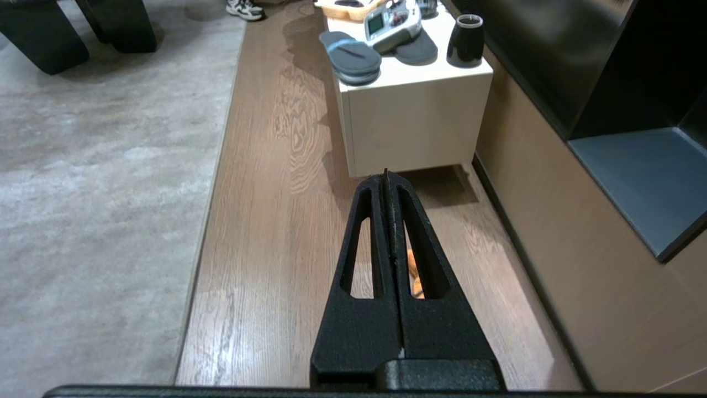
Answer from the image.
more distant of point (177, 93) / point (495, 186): Point (177, 93).
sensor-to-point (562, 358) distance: 0.79m.
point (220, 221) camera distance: 1.11m.
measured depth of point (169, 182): 1.24m.
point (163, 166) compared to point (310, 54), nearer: Point (163, 166).
